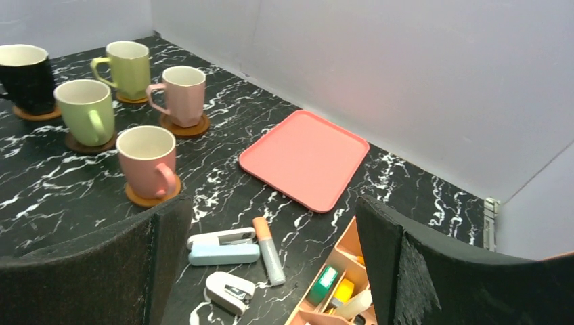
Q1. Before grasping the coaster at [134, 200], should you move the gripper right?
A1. No

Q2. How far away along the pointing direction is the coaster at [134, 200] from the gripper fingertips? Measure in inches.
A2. Roughly 7.5 in

